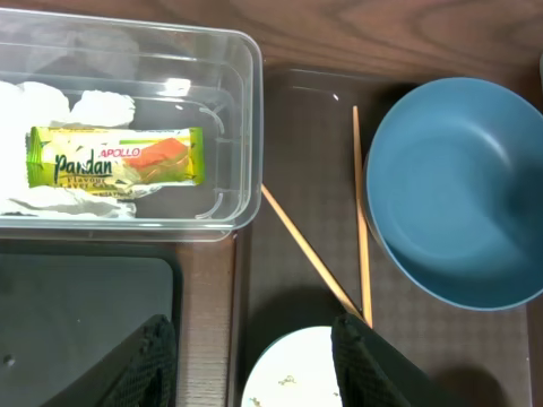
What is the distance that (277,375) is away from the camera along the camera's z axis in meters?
0.299

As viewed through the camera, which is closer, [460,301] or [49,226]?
[49,226]

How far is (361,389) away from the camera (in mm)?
78

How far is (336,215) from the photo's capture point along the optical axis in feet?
1.128

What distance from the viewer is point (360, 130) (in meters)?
0.363

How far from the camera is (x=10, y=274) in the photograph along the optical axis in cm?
28.1

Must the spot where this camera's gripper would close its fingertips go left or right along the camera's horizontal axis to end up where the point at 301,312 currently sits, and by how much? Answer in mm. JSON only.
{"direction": "right", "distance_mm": 32}

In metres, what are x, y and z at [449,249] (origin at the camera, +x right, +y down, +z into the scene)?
(0.170, 0.044, 0.360)

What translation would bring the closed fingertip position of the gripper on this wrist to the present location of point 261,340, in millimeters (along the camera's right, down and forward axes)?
(-2, 83, 217)

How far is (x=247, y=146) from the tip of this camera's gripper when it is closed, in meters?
0.163

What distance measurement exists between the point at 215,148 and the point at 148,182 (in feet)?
0.224

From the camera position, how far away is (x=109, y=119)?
28.3cm

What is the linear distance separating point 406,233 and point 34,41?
13.75 inches

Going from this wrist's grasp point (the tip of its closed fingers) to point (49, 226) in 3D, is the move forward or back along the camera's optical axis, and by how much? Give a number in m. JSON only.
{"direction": "forward", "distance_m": 0.137}

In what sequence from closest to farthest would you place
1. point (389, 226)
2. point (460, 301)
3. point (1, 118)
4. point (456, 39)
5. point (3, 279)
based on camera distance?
point (1, 118) → point (3, 279) → point (460, 301) → point (389, 226) → point (456, 39)

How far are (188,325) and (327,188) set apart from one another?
0.568 ft

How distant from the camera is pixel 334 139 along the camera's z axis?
1.169 feet

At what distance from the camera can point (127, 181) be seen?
0.283 m

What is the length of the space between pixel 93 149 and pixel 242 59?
132 millimetres

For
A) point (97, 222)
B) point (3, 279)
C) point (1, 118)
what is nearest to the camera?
point (97, 222)

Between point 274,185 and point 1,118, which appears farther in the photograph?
point 274,185

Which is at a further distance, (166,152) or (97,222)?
(166,152)

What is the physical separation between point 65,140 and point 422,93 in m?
0.301

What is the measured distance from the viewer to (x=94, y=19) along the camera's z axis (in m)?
0.237

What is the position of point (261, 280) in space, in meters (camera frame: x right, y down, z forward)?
(-0.009, 0.067, 0.320)

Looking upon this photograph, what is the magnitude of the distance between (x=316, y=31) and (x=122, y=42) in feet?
0.654

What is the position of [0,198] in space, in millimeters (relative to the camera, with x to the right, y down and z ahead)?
(-202, -4, 261)
